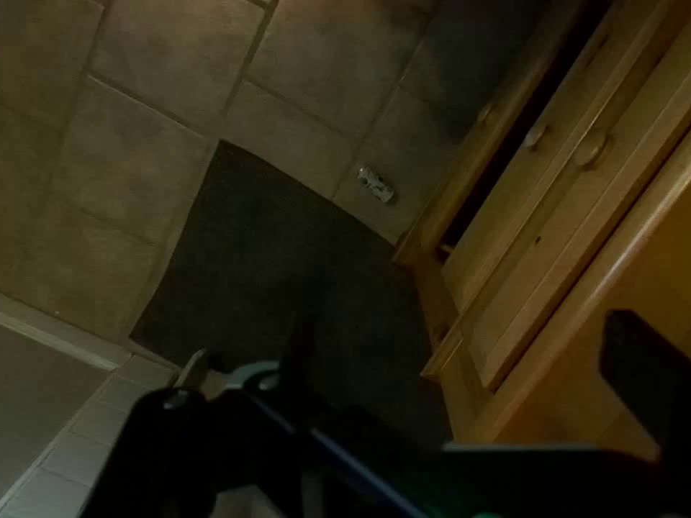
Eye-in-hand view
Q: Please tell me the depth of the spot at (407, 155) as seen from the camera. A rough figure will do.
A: 1.25 meters from the camera.
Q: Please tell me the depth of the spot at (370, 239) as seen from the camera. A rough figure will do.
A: 1.32 meters from the camera.
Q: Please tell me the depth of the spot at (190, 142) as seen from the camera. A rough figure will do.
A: 1.27 meters from the camera.
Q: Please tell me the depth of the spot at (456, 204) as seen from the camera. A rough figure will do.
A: 0.96 meters from the camera.
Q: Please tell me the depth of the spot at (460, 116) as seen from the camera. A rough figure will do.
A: 1.22 meters from the camera.
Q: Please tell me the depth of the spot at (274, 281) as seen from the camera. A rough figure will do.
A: 1.37 meters from the camera.
